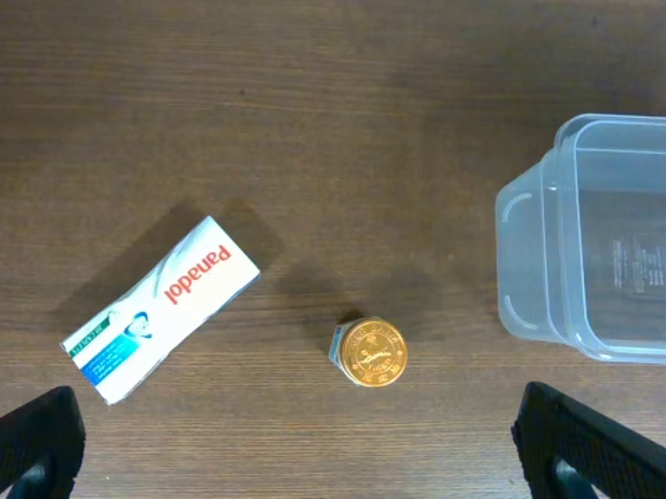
### Of the container at <622, 215> and the small jar, which one is closer to the gripper's fingertips?
small jar

### Tell me which way the white Panadol box at <122, 344> should move sideways to be centred in the frame.
right

### Compared to the white Panadol box at <122, 344>, is the container at <622, 215> down or up on screen?
up

